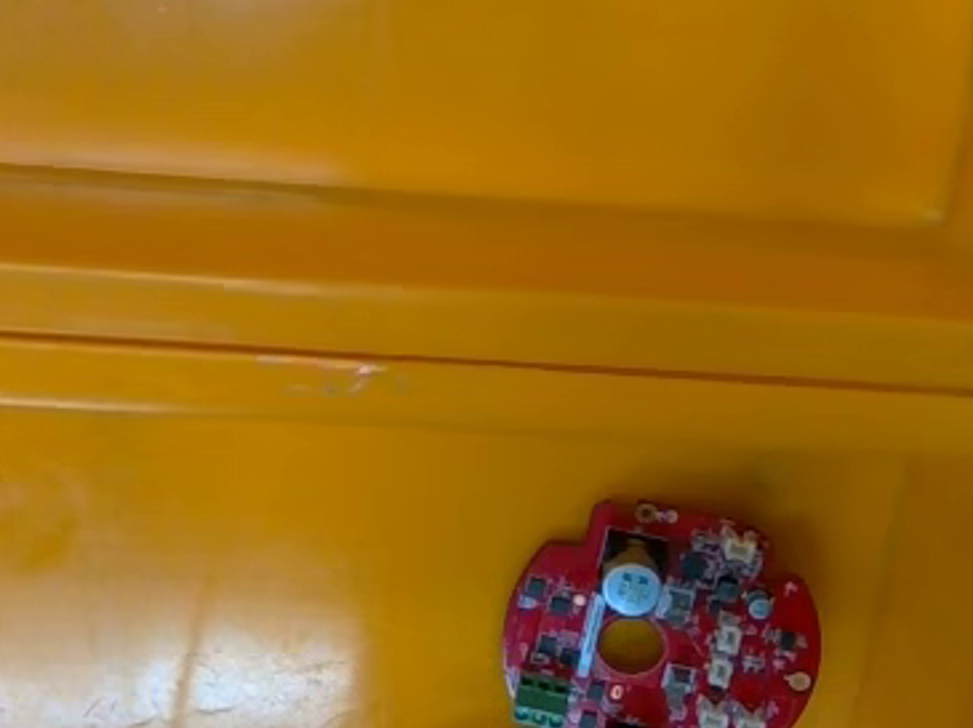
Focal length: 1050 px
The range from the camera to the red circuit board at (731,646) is 11.7 inches.
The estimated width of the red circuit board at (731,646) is 3.6 inches.
